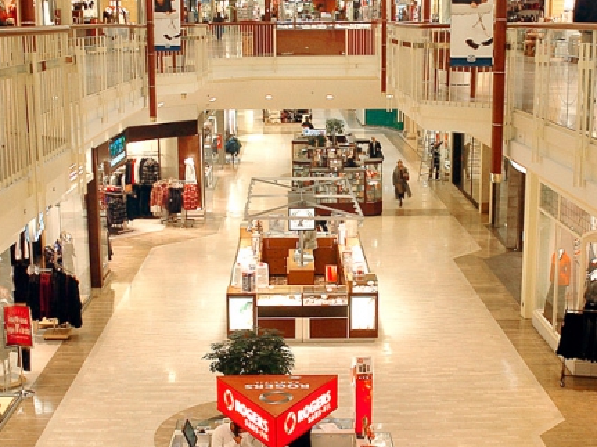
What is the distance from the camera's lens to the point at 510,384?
476 inches

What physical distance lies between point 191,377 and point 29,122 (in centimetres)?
610

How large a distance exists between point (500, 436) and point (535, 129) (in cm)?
343

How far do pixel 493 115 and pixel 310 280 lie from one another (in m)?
6.38

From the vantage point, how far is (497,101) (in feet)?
29.2

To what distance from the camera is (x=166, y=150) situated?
2502cm

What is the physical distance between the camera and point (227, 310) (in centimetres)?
1419

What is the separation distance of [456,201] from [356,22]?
221 inches

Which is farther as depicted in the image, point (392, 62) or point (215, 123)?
point (215, 123)

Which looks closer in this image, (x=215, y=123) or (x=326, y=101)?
(x=326, y=101)

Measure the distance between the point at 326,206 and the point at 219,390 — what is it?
12.0 meters

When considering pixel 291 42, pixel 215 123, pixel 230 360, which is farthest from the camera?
pixel 215 123

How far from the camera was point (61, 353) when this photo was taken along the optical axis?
13514 millimetres

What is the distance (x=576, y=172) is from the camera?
856 cm

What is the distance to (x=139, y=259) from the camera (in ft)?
62.5

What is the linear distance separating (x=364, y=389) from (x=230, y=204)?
1538cm

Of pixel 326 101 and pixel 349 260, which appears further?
pixel 326 101

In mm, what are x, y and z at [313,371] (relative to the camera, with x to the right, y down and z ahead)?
(206, 2000, 12758)

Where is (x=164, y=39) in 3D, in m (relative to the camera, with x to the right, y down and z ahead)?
(-1.97, -2.69, 13.89)

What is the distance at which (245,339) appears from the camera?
9.46 m

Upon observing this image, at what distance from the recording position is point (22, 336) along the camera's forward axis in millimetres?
11727

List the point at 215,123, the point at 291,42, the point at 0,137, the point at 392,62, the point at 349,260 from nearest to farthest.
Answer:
the point at 0,137 < the point at 349,260 < the point at 392,62 < the point at 291,42 < the point at 215,123

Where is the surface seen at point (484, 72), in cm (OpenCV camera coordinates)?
(265, -215, 1346)
